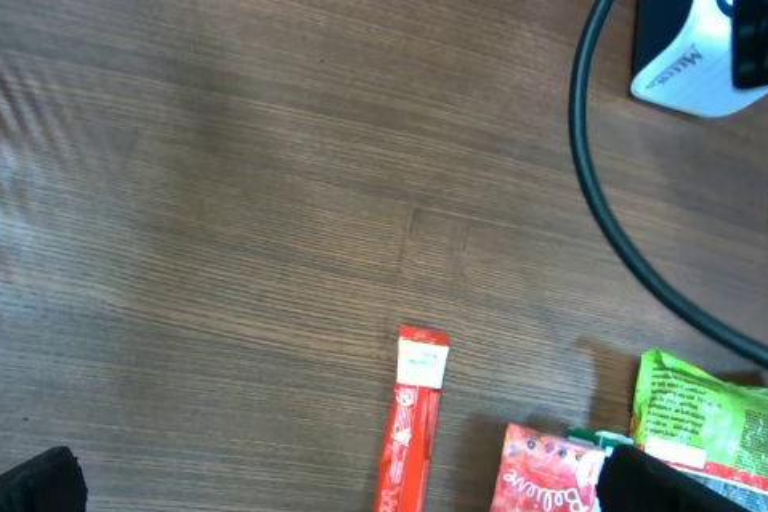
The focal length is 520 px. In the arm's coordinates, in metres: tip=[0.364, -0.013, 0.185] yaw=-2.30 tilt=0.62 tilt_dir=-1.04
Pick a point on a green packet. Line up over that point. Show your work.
Green packet: at (719, 426)
Where the gripper would land: (266, 396)
Error right in the image ≈ 0.276 m
Error up in the image ≈ -0.020 m
Image right, in the arm's axes = (cos(yaw), sin(yaw)) = (cos(-2.30), sin(-2.30)) = (-0.666, -0.746)
Image up, in the arm's axes = (-sin(yaw), cos(yaw)) = (0.746, -0.666)
Move = error right × image right + error up × image up = 0.276 × (-0.666, -0.746) + (-0.020) × (0.746, -0.666) = (-0.199, -0.193) m
Goal = tip + move = (0.364, -0.013) + (-0.199, -0.193) = (0.165, -0.206) m
Length of the move = √((-0.199)² + (-0.193)²) = 0.277 m
Already lined up (within 0.02 m)? 0.277 ≥ 0.02, so no
